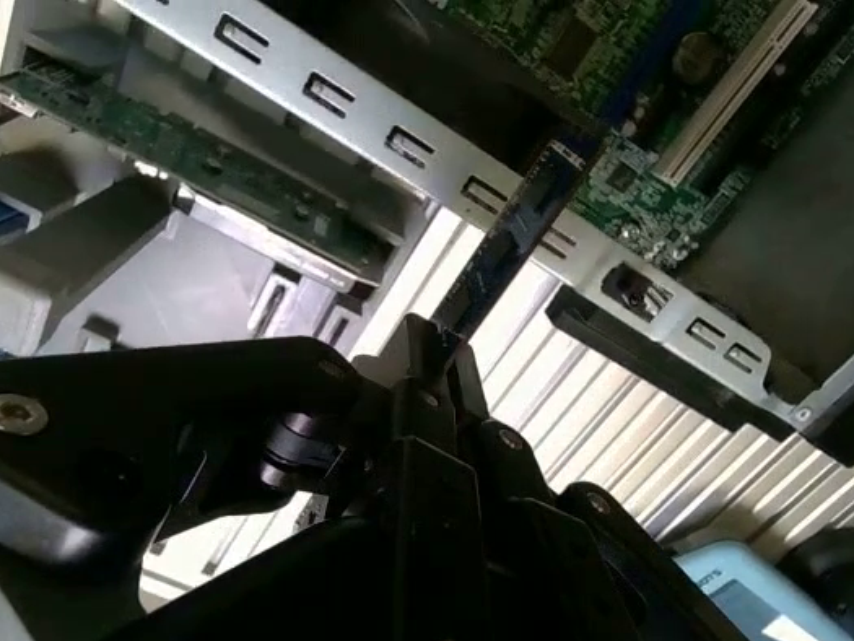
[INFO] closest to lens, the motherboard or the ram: The ram.
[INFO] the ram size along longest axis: 2 in.
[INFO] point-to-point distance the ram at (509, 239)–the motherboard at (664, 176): 8 in.
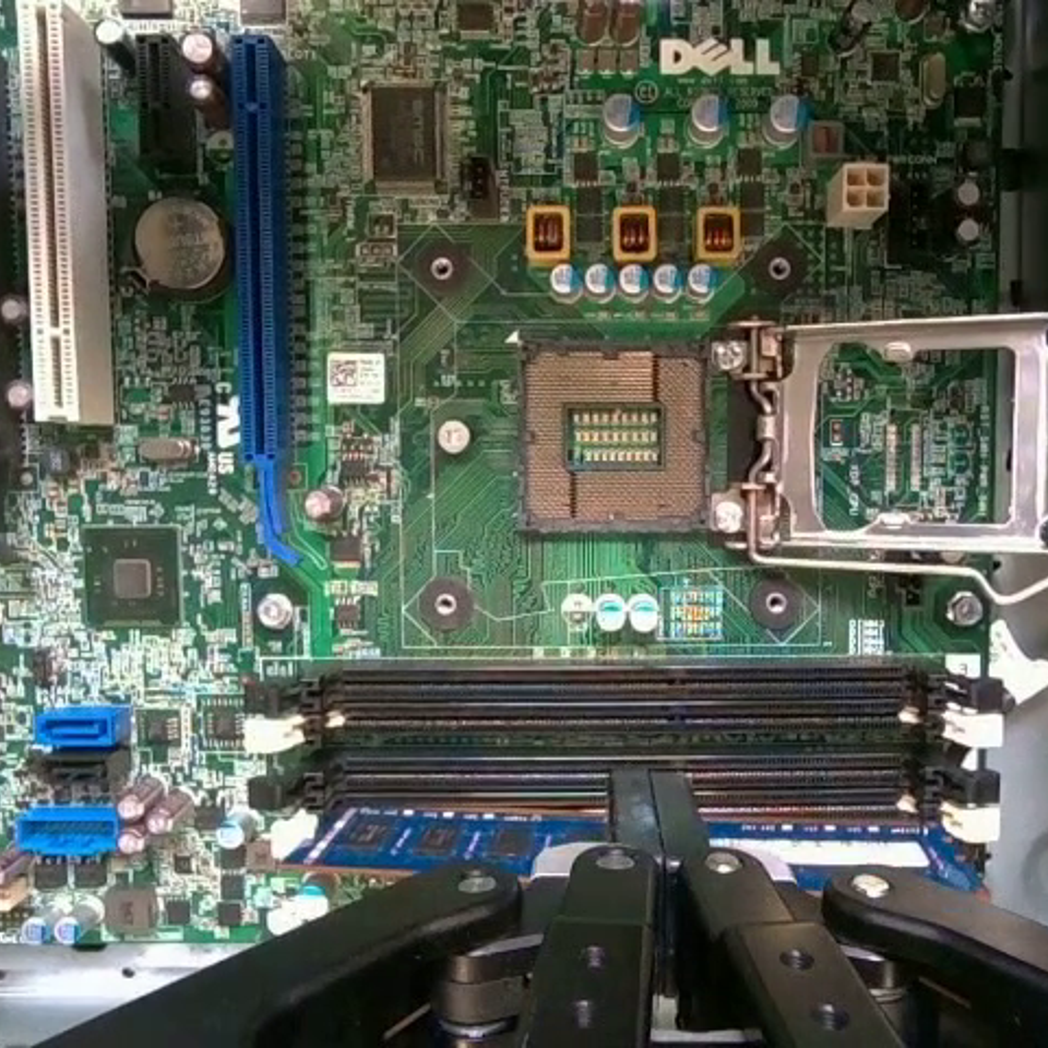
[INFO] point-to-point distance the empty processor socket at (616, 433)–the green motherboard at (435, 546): 2 in.
